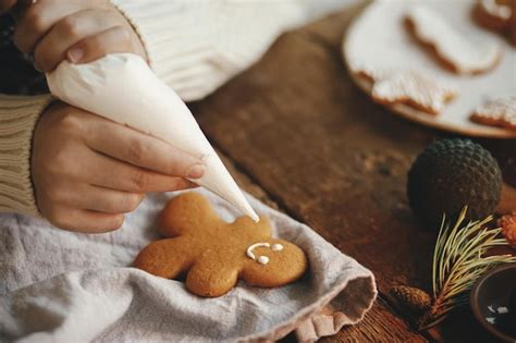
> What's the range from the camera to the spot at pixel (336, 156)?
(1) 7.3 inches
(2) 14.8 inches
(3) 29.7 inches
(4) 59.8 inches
3
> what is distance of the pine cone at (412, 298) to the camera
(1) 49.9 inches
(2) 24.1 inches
2
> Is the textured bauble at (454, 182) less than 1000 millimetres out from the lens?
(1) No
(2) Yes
2
